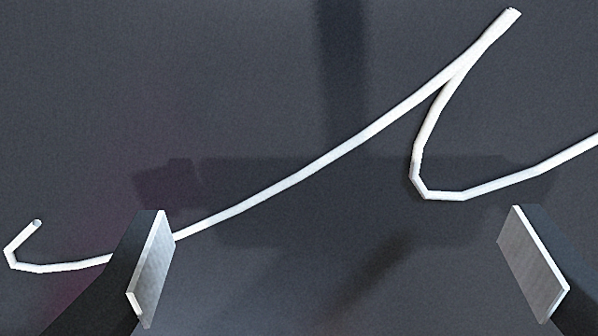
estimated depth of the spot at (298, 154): 5.9 inches
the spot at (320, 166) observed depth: 5.8 inches
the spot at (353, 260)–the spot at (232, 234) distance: 2.4 inches
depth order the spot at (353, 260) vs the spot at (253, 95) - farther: The spot at (353, 260)
